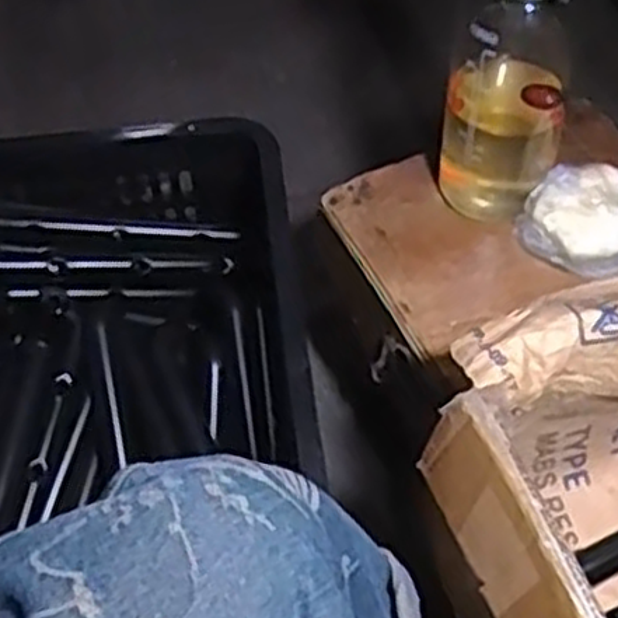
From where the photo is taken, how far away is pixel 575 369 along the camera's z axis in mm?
582

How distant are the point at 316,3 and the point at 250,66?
0.12 meters

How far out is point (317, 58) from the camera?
1.27m

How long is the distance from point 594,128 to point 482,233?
0.578ft

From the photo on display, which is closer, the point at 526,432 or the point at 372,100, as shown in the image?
the point at 526,432

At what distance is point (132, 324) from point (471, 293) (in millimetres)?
263

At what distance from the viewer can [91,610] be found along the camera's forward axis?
0.41 meters

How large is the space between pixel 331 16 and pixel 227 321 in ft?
2.06

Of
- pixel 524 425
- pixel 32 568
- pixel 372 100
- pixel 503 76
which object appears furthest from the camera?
pixel 372 100

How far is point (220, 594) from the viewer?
0.41m

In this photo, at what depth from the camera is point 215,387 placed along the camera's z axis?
77.2 cm

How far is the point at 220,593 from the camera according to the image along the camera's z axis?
1.341 feet

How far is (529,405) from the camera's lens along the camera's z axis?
580mm

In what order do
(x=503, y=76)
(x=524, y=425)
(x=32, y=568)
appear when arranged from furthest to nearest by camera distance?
(x=503, y=76)
(x=524, y=425)
(x=32, y=568)

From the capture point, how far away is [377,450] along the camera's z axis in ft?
3.12

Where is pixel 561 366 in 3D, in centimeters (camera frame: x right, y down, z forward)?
(14.5, 3.3, 57.7)

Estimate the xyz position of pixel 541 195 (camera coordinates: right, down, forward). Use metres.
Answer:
(0.175, -0.085, 0.747)

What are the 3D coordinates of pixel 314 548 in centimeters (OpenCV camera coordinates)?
(0.3, 10.2, 43.8)

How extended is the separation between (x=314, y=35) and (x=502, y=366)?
81.0 centimetres

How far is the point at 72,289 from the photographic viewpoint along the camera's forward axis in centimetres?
77.5

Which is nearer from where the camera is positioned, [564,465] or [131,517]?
[131,517]

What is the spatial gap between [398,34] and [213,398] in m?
0.65

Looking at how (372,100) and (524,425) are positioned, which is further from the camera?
(372,100)
